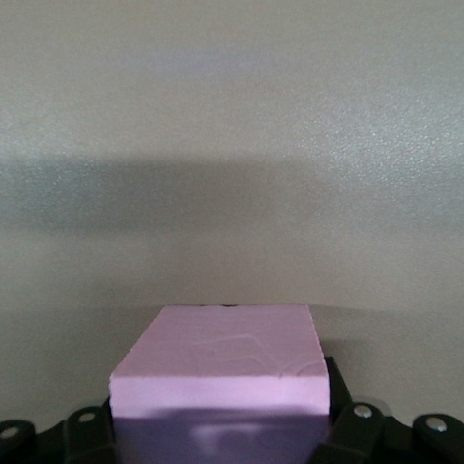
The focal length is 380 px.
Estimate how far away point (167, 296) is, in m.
0.162
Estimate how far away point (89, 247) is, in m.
0.159
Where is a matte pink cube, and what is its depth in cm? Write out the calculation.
Location: (220, 384)
Opposite edges: (110, 384), (328, 384)
Apparent size = 328 - 110 = 218 px
Physical size ≈ 6.3 cm
Depth = focal length · physical size / apparent size = 380 · 6.3 / 218 = 11.0 cm
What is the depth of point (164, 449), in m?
0.110
